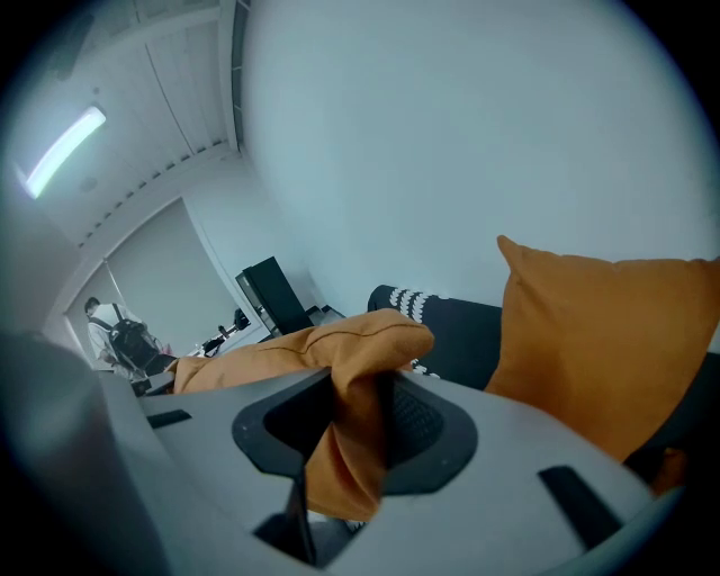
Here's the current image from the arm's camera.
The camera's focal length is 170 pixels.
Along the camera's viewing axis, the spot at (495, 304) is thirty-nine centimetres out.
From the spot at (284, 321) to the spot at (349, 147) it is one hundred seventy-six centimetres.
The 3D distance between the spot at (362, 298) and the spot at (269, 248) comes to one hundred seventy-four centimetres.
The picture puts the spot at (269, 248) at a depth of two hundred eighteen centimetres.
